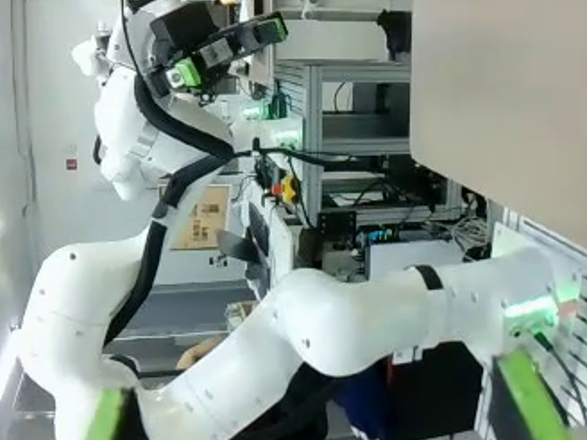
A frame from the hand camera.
> What distance separates the surface at (296,133) from the camera?
Approx. 2.31 m.
> Guess how far the surface at (34,197) is from the lens.
Approx. 5.83 m.
> How far away does the surface at (459,138) sit from the point where this was shot?
Approx. 0.87 m.
> is the surface at (18,267) more distant from the lens than the surface at (391,328)
Write 1 for yes and 0 for no.
1
> depth from camera for the surface at (410,337)
Approx. 0.83 m.
> How far into the scene is the surface at (482,222), counting from the camera?
Approx. 2.35 m.
